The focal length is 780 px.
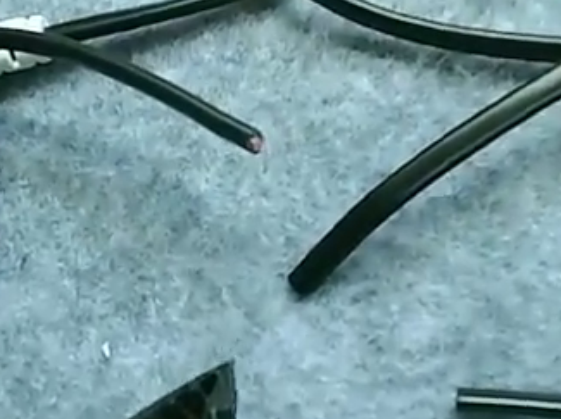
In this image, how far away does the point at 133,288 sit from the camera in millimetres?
148

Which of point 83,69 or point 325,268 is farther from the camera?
point 83,69

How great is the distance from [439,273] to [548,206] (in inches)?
0.85

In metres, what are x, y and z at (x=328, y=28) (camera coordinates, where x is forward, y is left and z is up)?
(0.152, -0.009, 0.034)

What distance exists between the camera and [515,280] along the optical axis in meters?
0.133

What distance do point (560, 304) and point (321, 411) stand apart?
0.044 metres

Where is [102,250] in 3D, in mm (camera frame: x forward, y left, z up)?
(151, 34, -8)

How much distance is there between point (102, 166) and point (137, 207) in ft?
0.038

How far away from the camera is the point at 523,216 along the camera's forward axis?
136 mm

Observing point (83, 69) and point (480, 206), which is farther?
point (83, 69)

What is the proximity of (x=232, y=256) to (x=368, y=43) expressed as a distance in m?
0.047

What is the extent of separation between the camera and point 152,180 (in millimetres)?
152

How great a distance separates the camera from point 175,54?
0.158 m

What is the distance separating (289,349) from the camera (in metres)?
0.137

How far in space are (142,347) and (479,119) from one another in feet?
0.237

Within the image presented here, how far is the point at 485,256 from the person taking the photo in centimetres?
13.5

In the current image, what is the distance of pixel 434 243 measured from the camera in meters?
0.137

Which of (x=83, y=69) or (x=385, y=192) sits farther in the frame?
(x=83, y=69)

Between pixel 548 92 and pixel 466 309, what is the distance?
3.8 centimetres

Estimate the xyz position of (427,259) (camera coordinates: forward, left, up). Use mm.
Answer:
(137, -26, -9)

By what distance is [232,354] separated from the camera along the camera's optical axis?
0.140m
